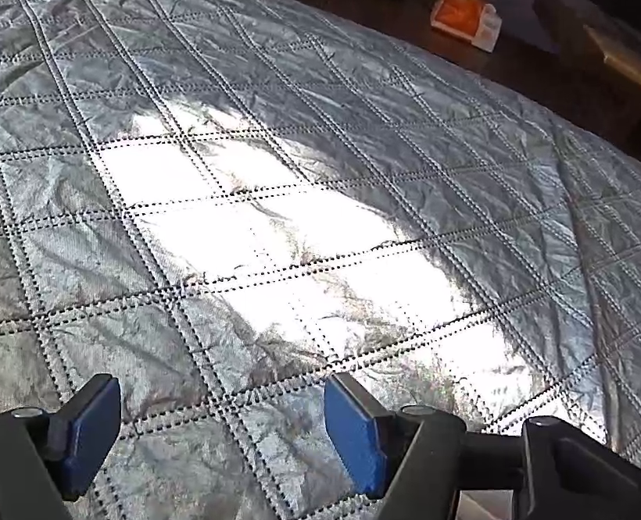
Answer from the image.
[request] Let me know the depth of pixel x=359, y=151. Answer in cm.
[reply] About 33.9 centimeters.
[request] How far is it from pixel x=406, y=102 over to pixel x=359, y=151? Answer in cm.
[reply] About 9.5 centimeters.
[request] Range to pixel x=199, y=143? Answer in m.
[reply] About 0.290 meters.
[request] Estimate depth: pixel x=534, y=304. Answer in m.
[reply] About 0.292 meters.
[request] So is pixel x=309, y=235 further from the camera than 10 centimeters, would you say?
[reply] Yes.
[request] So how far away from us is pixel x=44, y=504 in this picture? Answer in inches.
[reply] About 2.6 inches.
